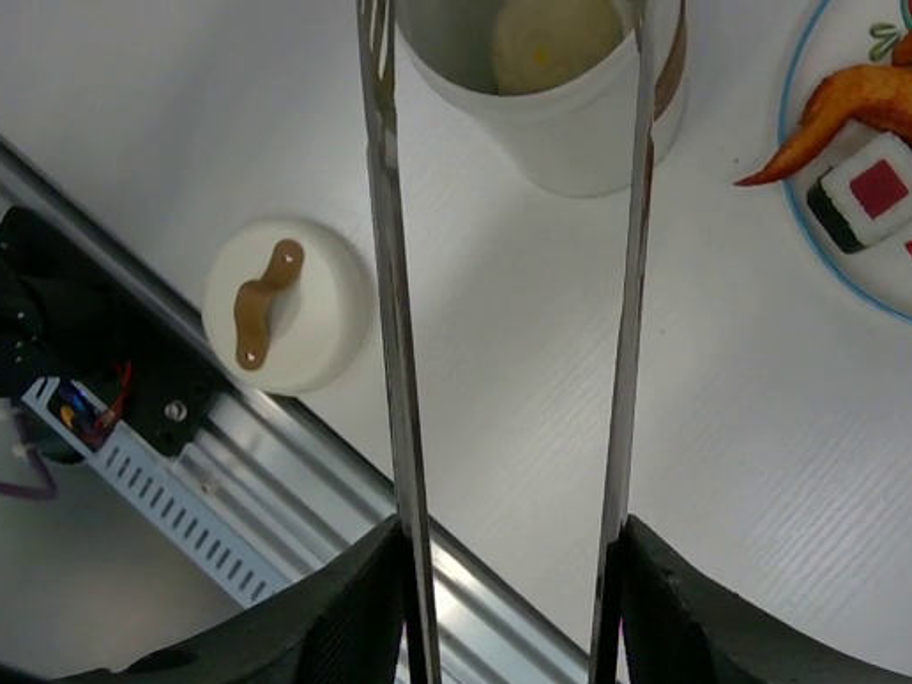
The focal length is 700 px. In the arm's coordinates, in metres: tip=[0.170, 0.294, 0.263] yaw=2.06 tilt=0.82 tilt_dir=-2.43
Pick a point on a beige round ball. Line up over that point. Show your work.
Beige round ball: at (548, 43)
Spot straight below the gripper: (616, 435)
Offset right in the image ~ -0.024 m
Offset up in the image ~ 0.177 m
Image right, in the arm's axes = (cos(yaw), sin(yaw)) = (cos(2.06), sin(2.06)) = (-0.470, 0.883)
Image up, in the arm's axes = (-sin(yaw), cos(yaw)) = (-0.883, -0.470)
Move = offset right * image right + offset up * image up = -0.024 * (-0.470, 0.883) + 0.177 * (-0.883, -0.470) = (-0.145, -0.104) m
Goal = tip + move = (0.170, 0.294) + (-0.145, -0.104) = (0.025, 0.190) m
Length of the move = sqrt((-0.145)**2 + (-0.104)**2) = 0.178 m
Lined up to begin with (within 0.02 m)? 0.178 >= 0.02, so no
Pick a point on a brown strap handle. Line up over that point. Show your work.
Brown strap handle: at (285, 266)
Spot straight below the gripper: (616, 435)
Offset right in the image ~ -0.191 m
Offset up in the image ~ 0.096 m
Image right, in the arm's axes = (cos(yaw), sin(yaw)) = (cos(2.06), sin(2.06)) = (-0.470, 0.883)
Image up, in the arm's axes = (-sin(yaw), cos(yaw)) = (-0.883, -0.470)
Move = offset right * image right + offset up * image up = -0.191 * (-0.470, 0.883) + 0.096 * (-0.883, -0.470) = (0.005, -0.214) m
Goal = tip + move = (0.170, 0.294) + (0.005, -0.214) = (0.175, 0.080) m
Length of the move = sqrt(0.005**2 + (-0.214)**2) = 0.214 m
Lined up to begin with (within 0.02 m)? 0.214 >= 0.02, so no
